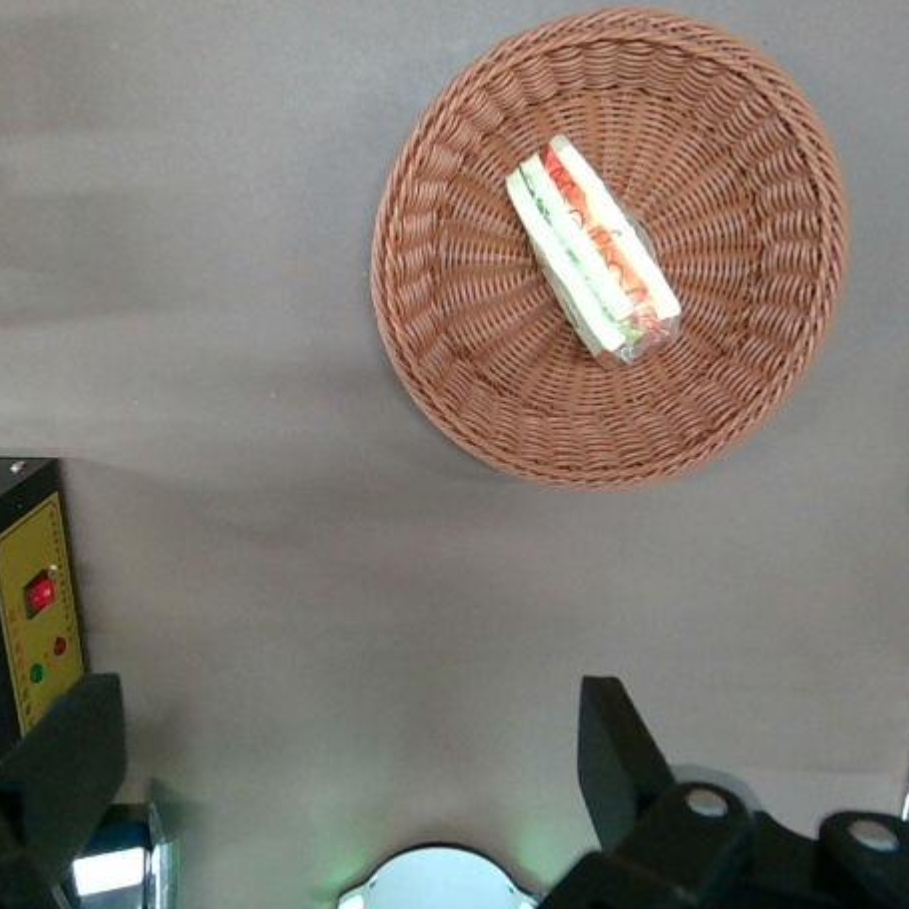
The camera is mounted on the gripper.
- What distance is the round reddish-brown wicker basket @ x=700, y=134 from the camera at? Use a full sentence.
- The range from the camera to the round reddish-brown wicker basket @ x=700, y=134 is 49.8 centimetres.
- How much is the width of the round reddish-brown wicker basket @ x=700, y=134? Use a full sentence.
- The width across the round reddish-brown wicker basket @ x=700, y=134 works out to 29.3 centimetres.
